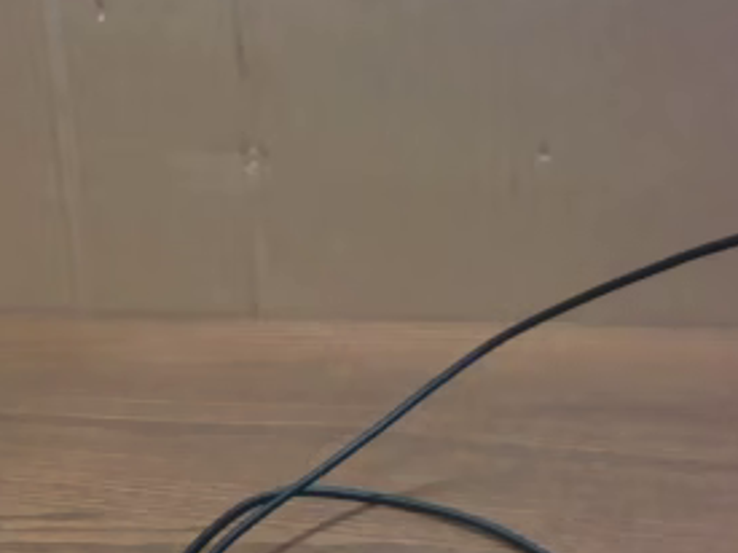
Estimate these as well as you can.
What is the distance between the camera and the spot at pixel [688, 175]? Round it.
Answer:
59 centimetres
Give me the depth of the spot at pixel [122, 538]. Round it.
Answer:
40 centimetres
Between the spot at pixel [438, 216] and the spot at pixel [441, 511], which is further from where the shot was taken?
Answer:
the spot at pixel [438, 216]
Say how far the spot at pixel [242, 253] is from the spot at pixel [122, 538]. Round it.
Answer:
28 centimetres
